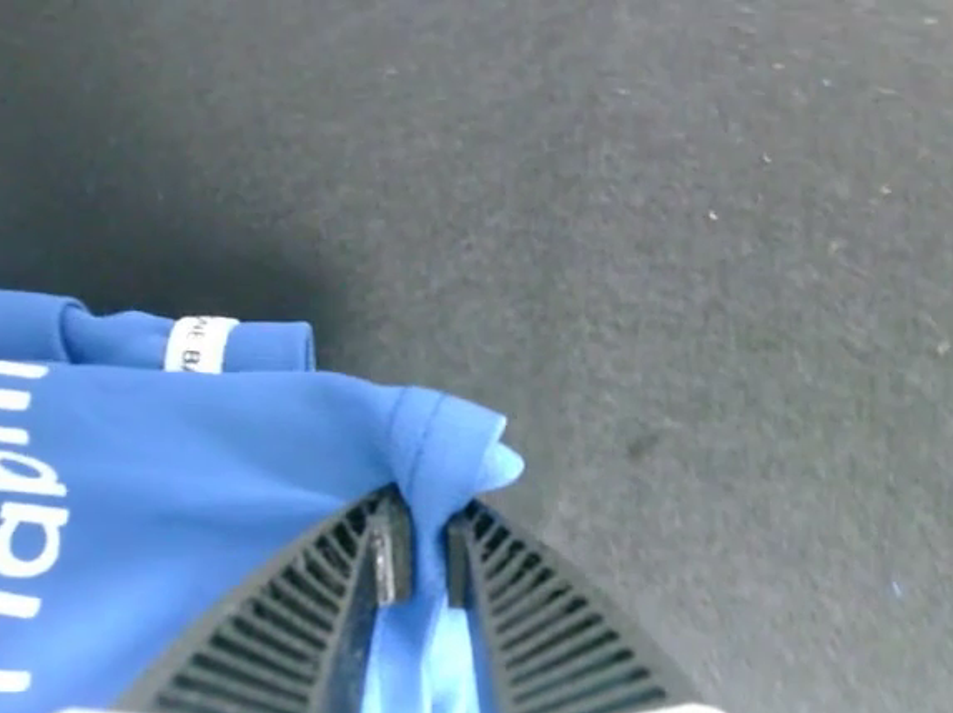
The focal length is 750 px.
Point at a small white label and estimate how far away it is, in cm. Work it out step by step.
Pixel: (198, 336)
Opposite edges: (168, 342), (224, 345)
Span in the image = √((224 - 168)² + (345 - 342)²) = 56 px
True span ≈ 1.2 cm
Distance = focal length · true span / span in the image = 750 · 1.2 / 56 = 16.1 cm
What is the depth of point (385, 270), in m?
0.18
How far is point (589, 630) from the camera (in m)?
0.09
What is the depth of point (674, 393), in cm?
18.8
